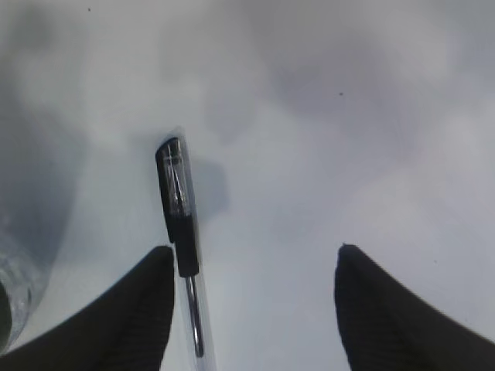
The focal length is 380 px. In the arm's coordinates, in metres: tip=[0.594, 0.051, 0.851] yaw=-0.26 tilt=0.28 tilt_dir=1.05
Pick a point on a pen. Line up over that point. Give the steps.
Pen: pixel (175, 187)
Going straight down, the gripper lands at: (241, 219)
Offset right in the picture ≈ -0.033 m
Offset up in the picture ≈ 0.018 m
Picture right, in the arm's axes = (cos(yaw), sin(yaw)) = (cos(-0.26), sin(-0.26)) = (0.966, -0.257)
Picture up, in the arm's axes = (-sin(yaw), cos(yaw)) = (0.257, 0.966)
Move = offset right × picture right + offset up × picture up = -0.033 × (0.966, -0.257) + 0.018 × (0.257, 0.966) = (-0.027, 0.026) m
Target = tip + move = (0.594, 0.051) + (-0.027, 0.026) = (0.567, 0.077) m
Length of the move = √((-0.027)² + 0.026²) = 0.037 m
Lined up before the move (within 0.02 m)? 0.037 ≥ 0.02, so no
